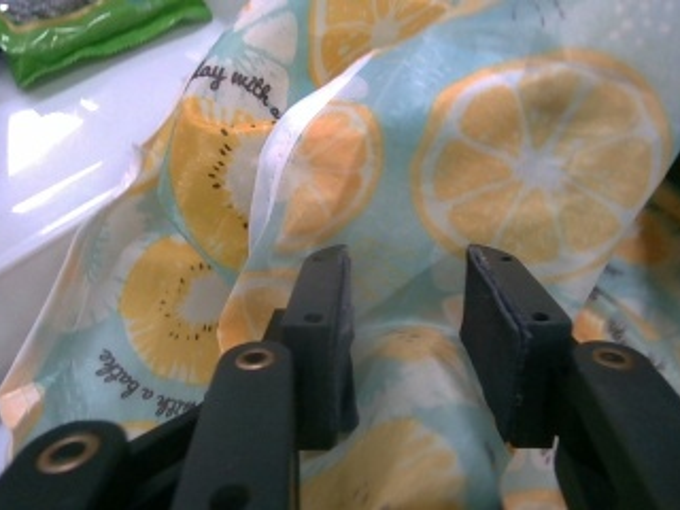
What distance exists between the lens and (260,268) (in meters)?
0.10

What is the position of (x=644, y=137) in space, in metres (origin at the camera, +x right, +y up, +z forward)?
(0.083, 0.032, 0.121)

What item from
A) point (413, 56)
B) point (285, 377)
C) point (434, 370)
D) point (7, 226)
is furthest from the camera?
point (7, 226)

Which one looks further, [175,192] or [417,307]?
[175,192]

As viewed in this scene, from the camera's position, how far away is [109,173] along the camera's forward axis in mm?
193

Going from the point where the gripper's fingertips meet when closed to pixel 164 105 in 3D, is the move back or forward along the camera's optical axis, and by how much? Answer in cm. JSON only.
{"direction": "forward", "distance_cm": 11.1}

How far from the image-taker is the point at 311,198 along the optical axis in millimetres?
99

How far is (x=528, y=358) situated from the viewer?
0.234 ft

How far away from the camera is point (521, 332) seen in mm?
72

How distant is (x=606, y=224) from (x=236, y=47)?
0.12 m

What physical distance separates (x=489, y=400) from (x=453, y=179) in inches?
1.94

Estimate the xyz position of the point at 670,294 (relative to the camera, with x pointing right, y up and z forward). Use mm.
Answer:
(145, -17, 194)

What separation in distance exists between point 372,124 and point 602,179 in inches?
2.56

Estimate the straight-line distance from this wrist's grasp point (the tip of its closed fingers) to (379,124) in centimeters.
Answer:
4.1

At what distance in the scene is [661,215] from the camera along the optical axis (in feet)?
0.71

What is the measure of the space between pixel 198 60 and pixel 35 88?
7.8 cm

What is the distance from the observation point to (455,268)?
0.11m

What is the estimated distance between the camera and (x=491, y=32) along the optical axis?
12.3 cm

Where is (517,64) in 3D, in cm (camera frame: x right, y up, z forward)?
(4.8, 5.1, 12.1)

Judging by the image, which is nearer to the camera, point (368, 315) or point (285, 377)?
point (285, 377)

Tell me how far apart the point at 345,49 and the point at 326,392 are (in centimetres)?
10.9

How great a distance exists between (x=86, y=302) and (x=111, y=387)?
0.086 ft

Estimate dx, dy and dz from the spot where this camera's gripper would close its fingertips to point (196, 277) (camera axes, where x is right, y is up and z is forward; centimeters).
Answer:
(-5.9, 0.1, 3.0)

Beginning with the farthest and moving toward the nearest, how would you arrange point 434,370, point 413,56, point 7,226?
1. point 7,226
2. point 413,56
3. point 434,370

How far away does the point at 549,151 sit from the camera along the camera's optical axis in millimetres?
122

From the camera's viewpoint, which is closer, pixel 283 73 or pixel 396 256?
pixel 396 256

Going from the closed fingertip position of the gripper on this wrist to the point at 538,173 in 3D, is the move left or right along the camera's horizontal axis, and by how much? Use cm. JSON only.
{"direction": "right", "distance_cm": 3.6}
